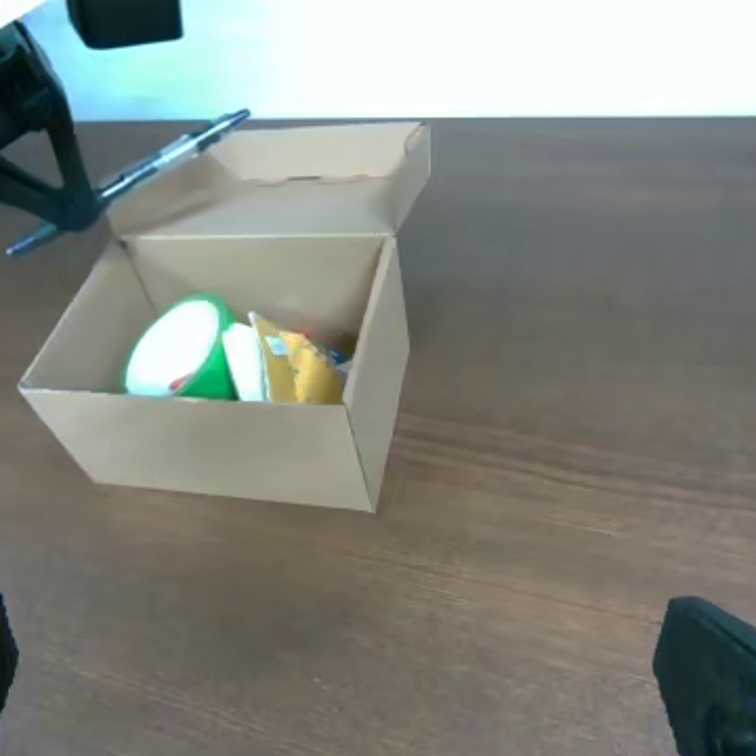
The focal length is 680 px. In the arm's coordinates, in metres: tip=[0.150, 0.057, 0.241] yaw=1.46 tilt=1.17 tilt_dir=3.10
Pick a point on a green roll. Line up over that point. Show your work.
Green roll: pixel (177, 364)
Where the gripper would land: below the image
Offset right in the image: about -0.130 m
Offset up in the image: about 0.241 m
Image right, in the arm's axes = (cos(yaw), sin(yaw)) = (cos(1.46), sin(1.46)) = (0.111, 0.994)
Image up, in the arm's axes = (-sin(yaw), cos(yaw)) = (-0.994, 0.111)
Move = offset right * image right + offset up * image up = -0.130 * (0.111, 0.994) + 0.241 * (-0.994, 0.111) = (-0.254, -0.102) m
Target = tip + move = (0.150, 0.057) + (-0.254, -0.102) = (-0.104, -0.045) m
Length of the move = sqrt((-0.254)^2 + (-0.102)^2) = 0.274 m
Lined up to begin with (within 0.02 m)? 0.274 >= 0.02, so no
